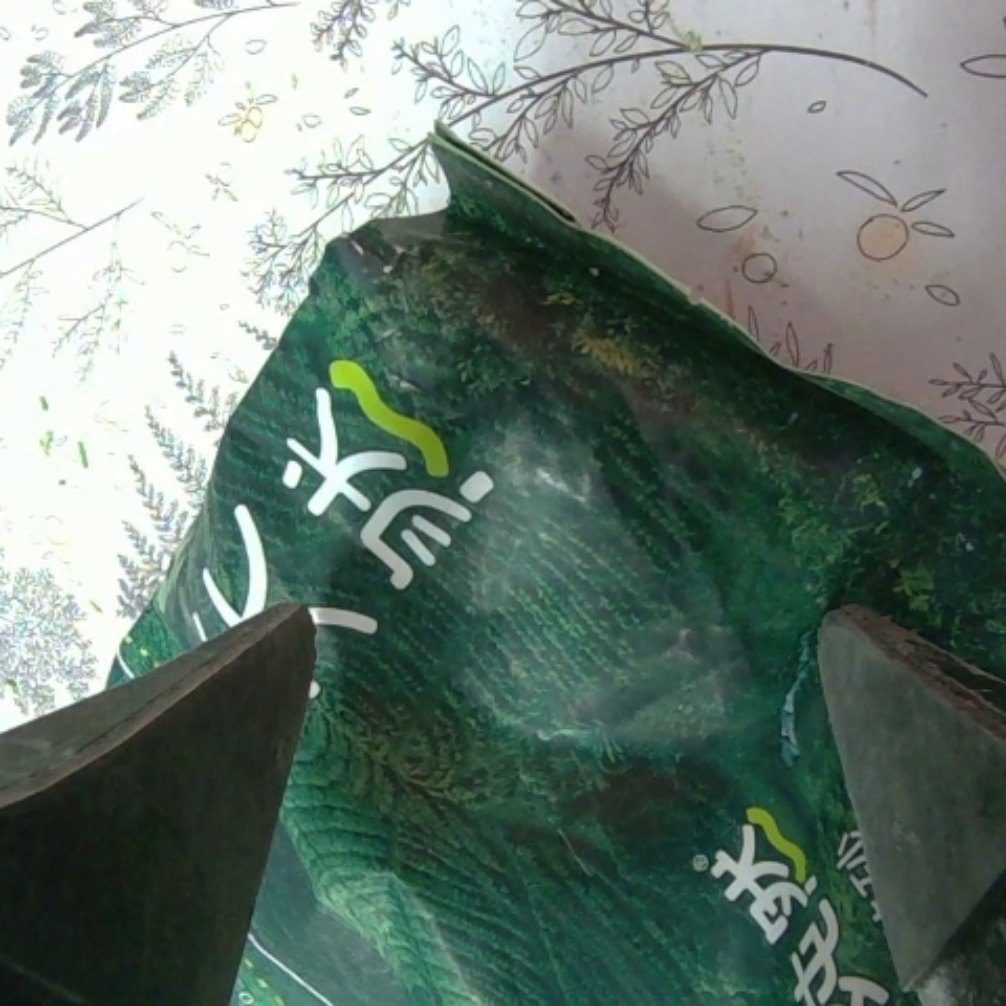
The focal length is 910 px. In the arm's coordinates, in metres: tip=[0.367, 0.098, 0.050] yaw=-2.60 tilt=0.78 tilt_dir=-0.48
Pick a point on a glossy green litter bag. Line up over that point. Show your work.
Glossy green litter bag: at (571, 508)
Spot straight below the gripper: (565, 624)
Error right in the picture ≈ 0.003 m
Error up in the picture ≈ 0.020 m
Picture right, in the arm's axes = (cos(yaw), sin(yaw)) = (cos(-2.60), sin(-2.60)) = (-0.857, -0.516)
Picture up, in the arm's axes = (-sin(yaw), cos(yaw)) = (0.516, -0.857)
Move = error right × picture right + error up × picture up = 0.003 × (-0.857, -0.516) + 0.020 × (0.516, -0.857) = (0.008, -0.019) m
Goal = tip + move = (0.367, 0.098) + (0.008, -0.019) = (0.375, 0.079) m
Length of the move = √(0.008² + (-0.019)²) = 0.021 m
Lined up before the move (within 0.02 m)? 0.021 ≥ 0.02, so no
